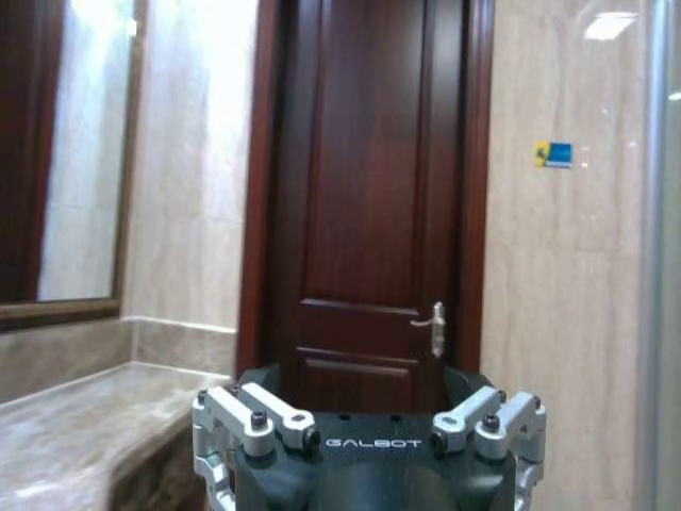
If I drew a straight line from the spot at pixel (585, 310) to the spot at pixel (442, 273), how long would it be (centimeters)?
45.5 centimeters
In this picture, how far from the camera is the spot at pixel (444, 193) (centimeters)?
125.4 centimeters
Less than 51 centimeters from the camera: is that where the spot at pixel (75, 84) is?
no
